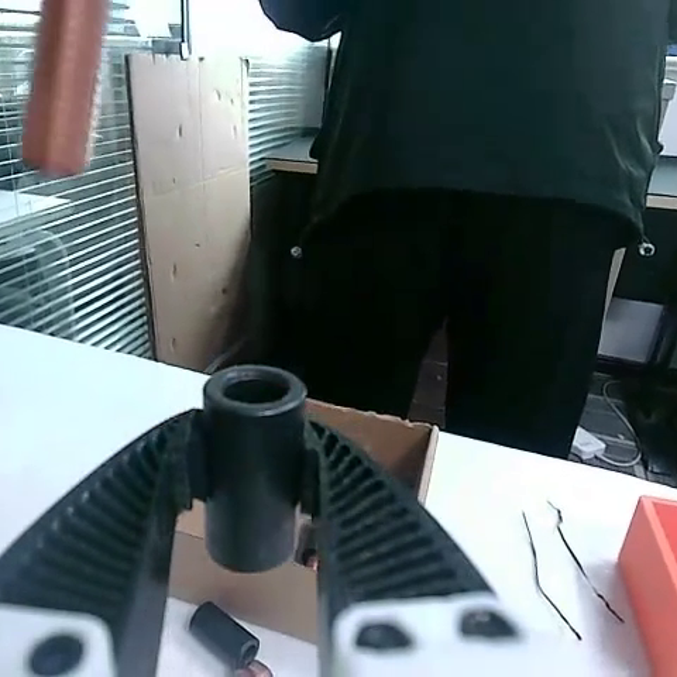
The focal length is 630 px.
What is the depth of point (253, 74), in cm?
147.5
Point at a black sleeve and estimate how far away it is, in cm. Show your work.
Position in the image: (255, 481)
Opposite edges: (248, 366), (248, 573)
Apparent size = 573 − 366 = 207 px
Physical size ≈ 4.6 cm
Depth = focal length × physical size ÷ apparent size = 630 × 4.6 ÷ 207 = 14.0 cm
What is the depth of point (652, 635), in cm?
32.0
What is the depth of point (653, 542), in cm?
33.8
